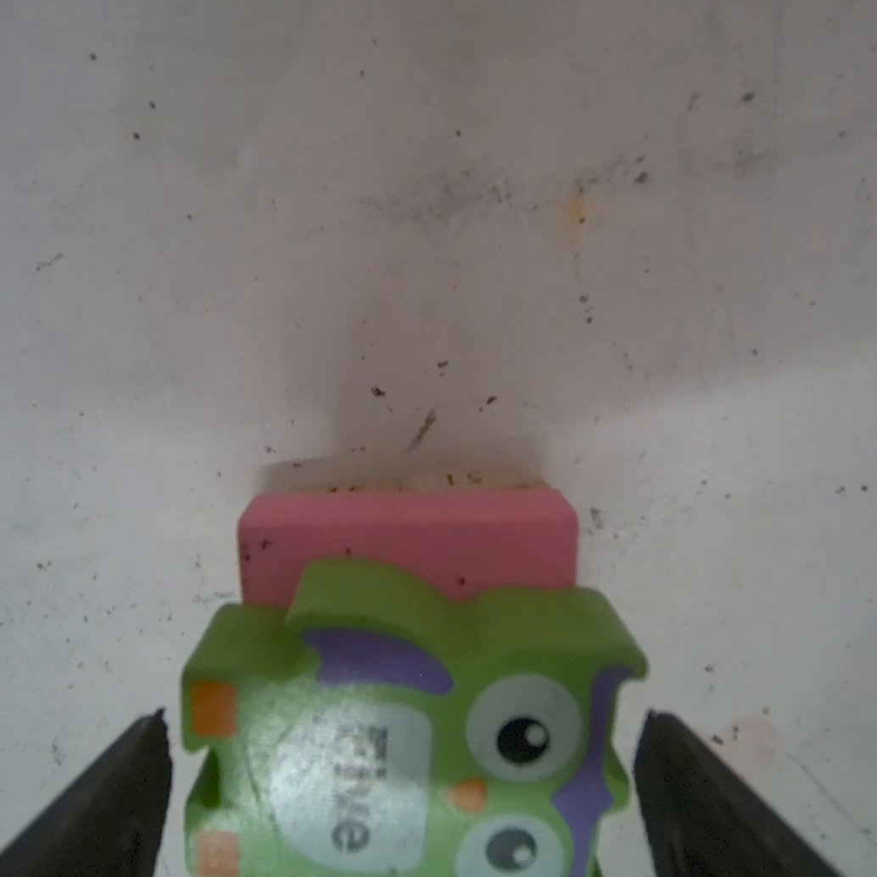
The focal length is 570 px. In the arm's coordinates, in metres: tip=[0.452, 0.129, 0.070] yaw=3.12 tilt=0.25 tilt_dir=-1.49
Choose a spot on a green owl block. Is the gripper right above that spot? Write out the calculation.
Green owl block: at (400, 719)
Where the gripper would land: (398, 748)
Offset right in the picture ≈ 0.001 m
Offset up in the picture ≈ 0.010 m
Picture right, in the arm's axes = (cos(yaw), sin(yaw)) = (cos(3.12), sin(3.12)) = (-1.000, 0.022)
Picture up, in the arm's axes = (-sin(yaw), cos(yaw)) = (-0.022, -1.000)
Move = offset right * picture right + offset up * picture up = 0.001 * (-1.000, 0.022) + 0.010 * (-0.022, -1.000) = (-0.001, -0.010) m
Goal = tip + move = (0.452, 0.129) + (-0.001, -0.010) = (0.451, 0.119) m
Length of the move = sqrt((-0.001)^2 + (-0.010)^2) = 0.010 m
Lined up (within 0.02 m)? 0.010 < 0.02, so yes
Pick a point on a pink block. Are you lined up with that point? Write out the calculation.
Pink block: at (468, 539)
Where the gripper would land: (398, 748)
Offset right in the picture ≈ 0.012 m
Offset up in the picture ≈ 0.029 m
Picture right, in the arm's axes = (cos(yaw), sin(yaw)) = (cos(3.12), sin(3.12)) = (-1.000, 0.022)
Picture up, in the arm's axes = (-sin(yaw), cos(yaw)) = (-0.022, -1.000)
Move = offset right * picture right + offset up * picture up = 0.012 * (-1.000, 0.022) + 0.029 * (-0.022, -1.000) = (-0.013, -0.029) m
Goal = tip + move = (0.452, 0.129) + (-0.013, -0.029) = (0.439, 0.100) m
Length of the move = sqrt((-0.013)^2 + (-0.029)^2) = 0.032 m
Lined up (within 0.02 m)? 0.032 >= 0.02, so no
